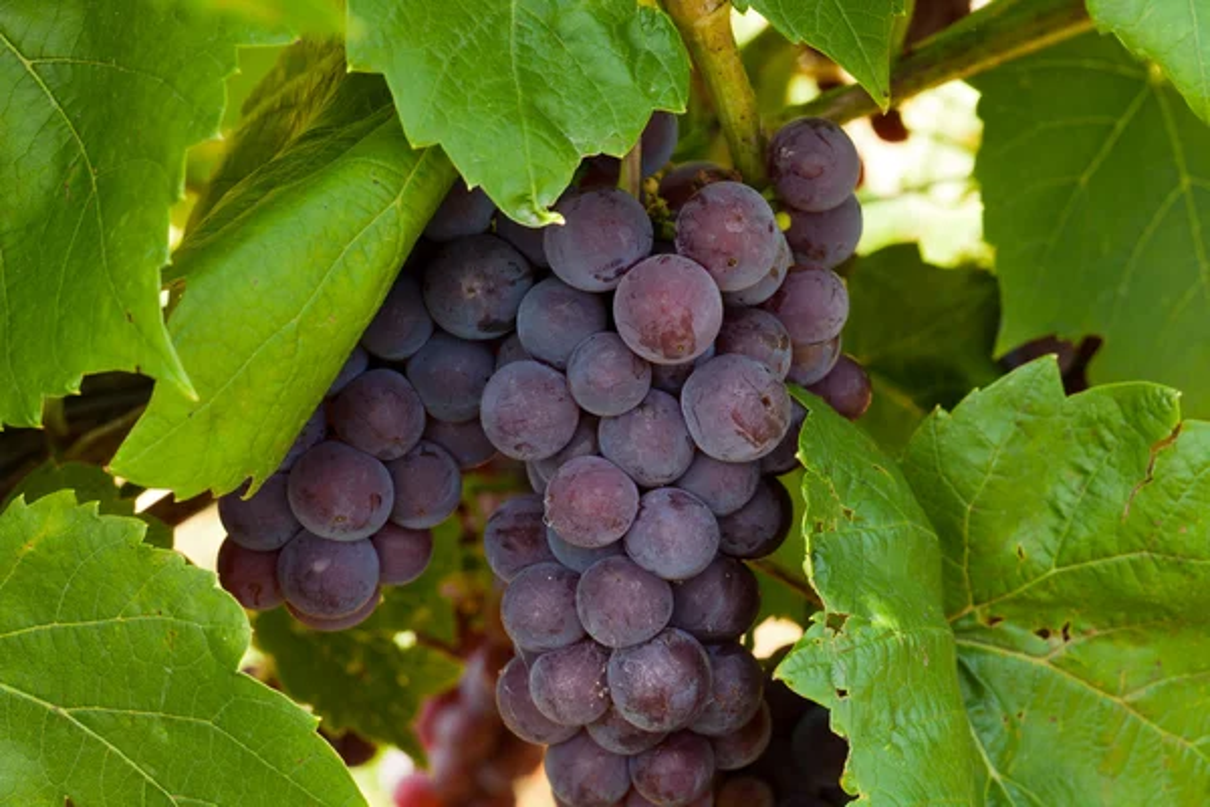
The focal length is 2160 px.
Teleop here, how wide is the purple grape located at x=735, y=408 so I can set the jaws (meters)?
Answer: 0.017 m.
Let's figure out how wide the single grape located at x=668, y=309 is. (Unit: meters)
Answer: 0.017 m.
